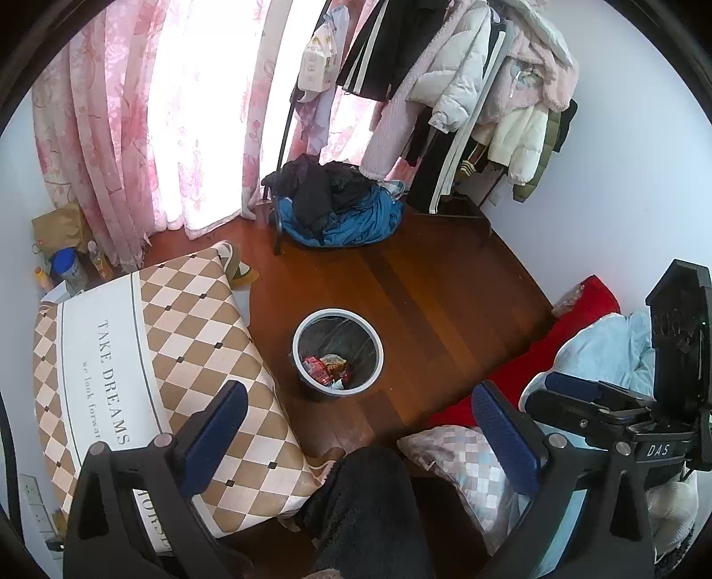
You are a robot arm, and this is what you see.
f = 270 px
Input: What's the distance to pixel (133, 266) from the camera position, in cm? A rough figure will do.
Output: 85 centimeters
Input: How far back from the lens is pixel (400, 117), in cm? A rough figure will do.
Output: 83 centimeters
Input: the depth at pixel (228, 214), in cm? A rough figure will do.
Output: 112 centimeters
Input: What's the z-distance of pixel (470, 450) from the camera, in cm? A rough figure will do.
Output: 48 centimeters
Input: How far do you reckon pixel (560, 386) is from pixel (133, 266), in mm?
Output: 1329 millimeters
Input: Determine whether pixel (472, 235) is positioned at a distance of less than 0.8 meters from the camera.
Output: no
